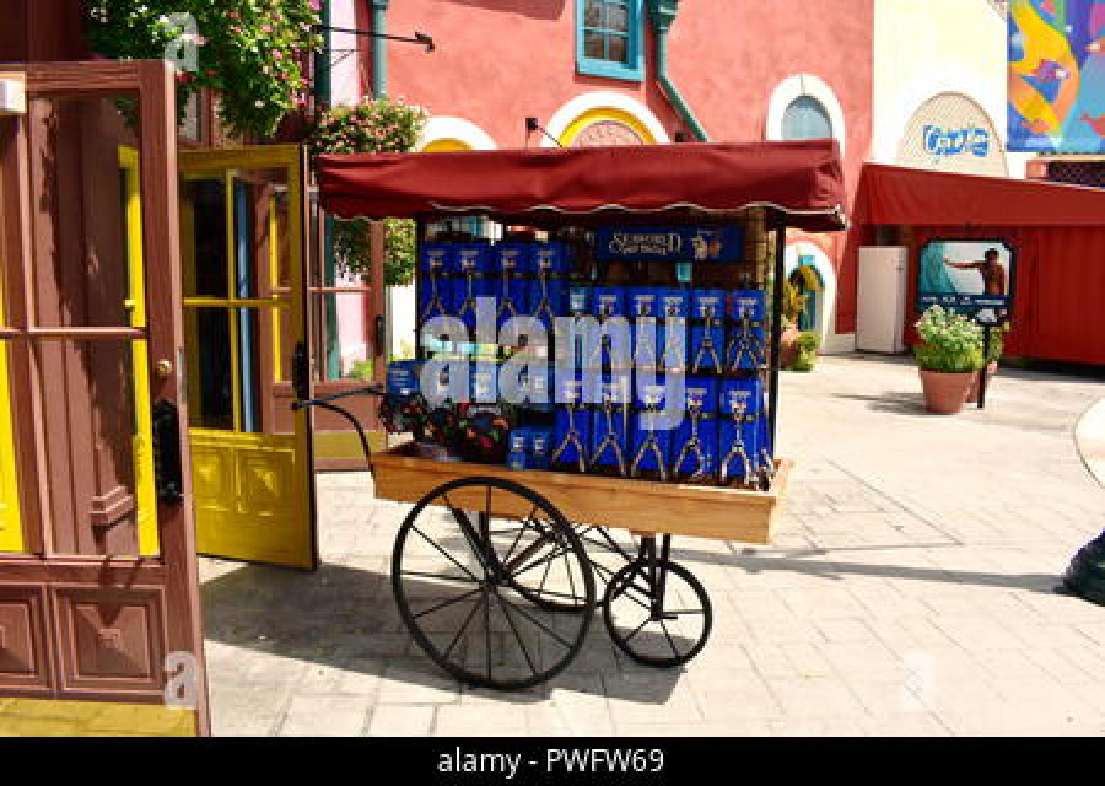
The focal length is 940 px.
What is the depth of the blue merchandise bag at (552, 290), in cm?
434.4
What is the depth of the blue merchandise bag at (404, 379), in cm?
459.0
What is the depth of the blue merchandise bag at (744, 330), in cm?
404.3
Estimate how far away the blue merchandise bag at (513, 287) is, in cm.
438.3
